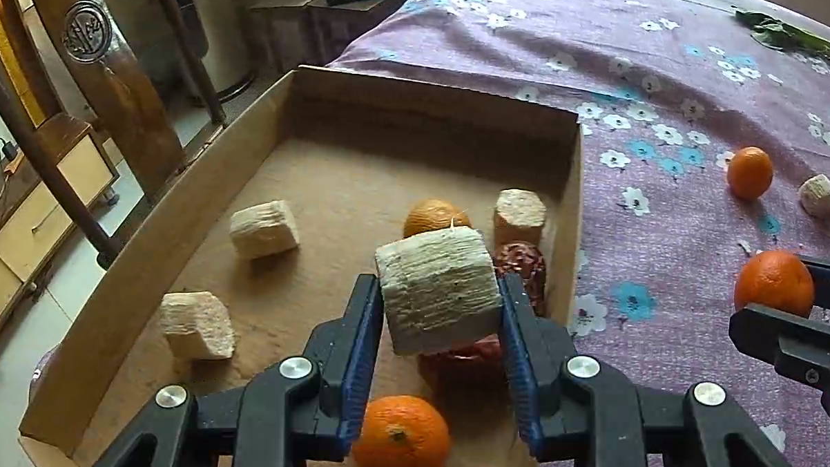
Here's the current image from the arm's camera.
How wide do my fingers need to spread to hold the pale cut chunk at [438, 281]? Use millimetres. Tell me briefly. 30 millimeters, roughly.
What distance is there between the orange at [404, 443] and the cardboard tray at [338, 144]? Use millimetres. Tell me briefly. That's roughly 205 millimeters.
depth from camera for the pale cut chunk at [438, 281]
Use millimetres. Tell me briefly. That's 107 millimeters.
